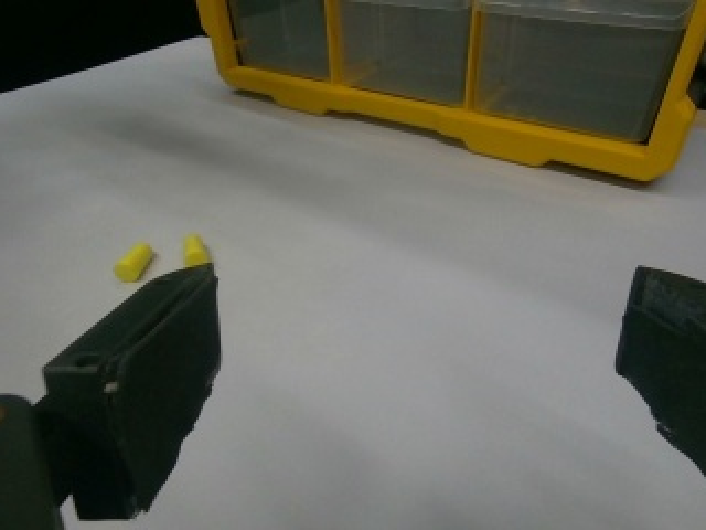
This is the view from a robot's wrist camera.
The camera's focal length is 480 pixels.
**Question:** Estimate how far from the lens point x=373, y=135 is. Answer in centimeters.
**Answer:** 38.0 centimeters.

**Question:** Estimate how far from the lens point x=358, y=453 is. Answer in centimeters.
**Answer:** 17.2 centimeters.

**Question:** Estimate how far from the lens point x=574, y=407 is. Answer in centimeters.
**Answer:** 18.0 centimeters.

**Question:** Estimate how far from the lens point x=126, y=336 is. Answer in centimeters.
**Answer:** 6.9 centimeters.

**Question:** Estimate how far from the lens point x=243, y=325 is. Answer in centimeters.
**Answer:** 22.6 centimeters.

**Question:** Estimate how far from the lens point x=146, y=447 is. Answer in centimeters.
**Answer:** 7.0 centimeters.

